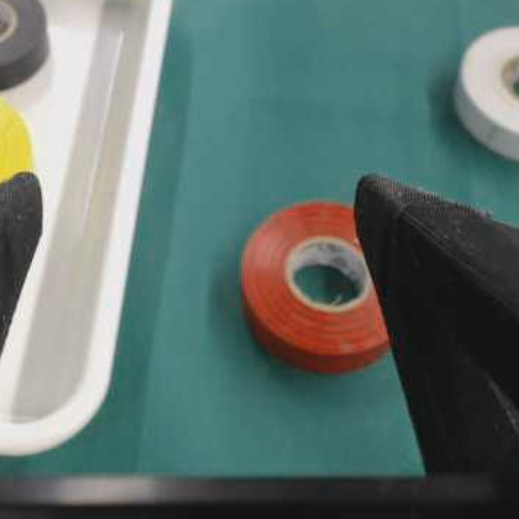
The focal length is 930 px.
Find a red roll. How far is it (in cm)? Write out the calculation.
Position in the image: (319, 336)
Edges: (284, 210), (330, 371)
Size in the image = sqrt((330 - 284)^2 + (371 - 210)^2) = 167 px
True size ≈ 7.3 cm
Distance from the camera = focal length * true size / size in the image = 930 * 7.3 / 167 = 40.7 cm
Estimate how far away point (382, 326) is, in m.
0.376
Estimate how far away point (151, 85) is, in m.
0.429
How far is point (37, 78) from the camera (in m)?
0.479
